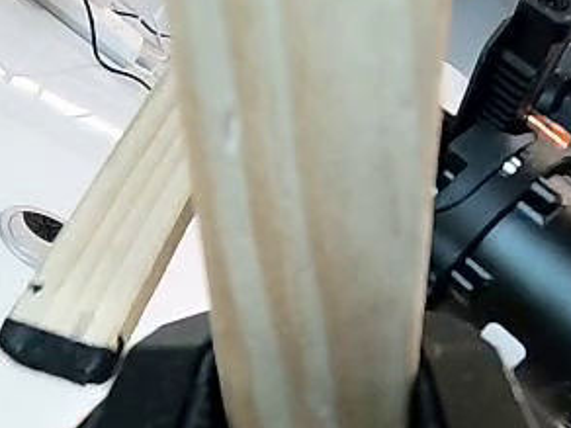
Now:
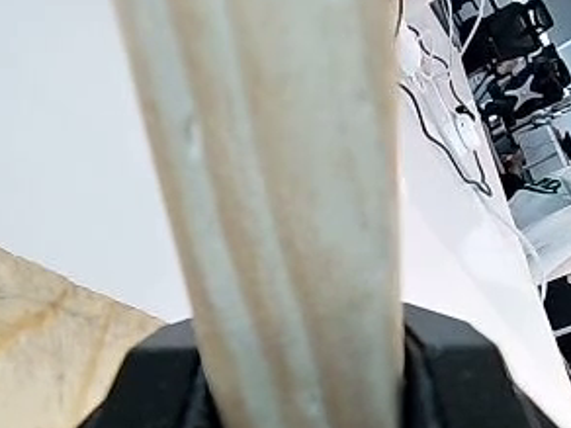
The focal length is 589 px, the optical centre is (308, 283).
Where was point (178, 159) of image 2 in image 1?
moved
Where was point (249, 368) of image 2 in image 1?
moved
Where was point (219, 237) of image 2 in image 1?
moved
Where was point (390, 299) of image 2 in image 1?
moved
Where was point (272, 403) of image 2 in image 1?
moved
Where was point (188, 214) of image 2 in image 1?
moved
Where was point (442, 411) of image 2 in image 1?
on the gripper
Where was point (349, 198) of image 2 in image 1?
moved
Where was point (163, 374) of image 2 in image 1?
on the gripper
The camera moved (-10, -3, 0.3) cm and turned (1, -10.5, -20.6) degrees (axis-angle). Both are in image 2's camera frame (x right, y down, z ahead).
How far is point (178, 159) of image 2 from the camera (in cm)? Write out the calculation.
Same point in image 1: it moved, so can't triangulate
Depth: about 6.1 cm
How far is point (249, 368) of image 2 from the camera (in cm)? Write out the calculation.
Same point in image 1: it moved, so can't triangulate
Depth: about 6.8 cm
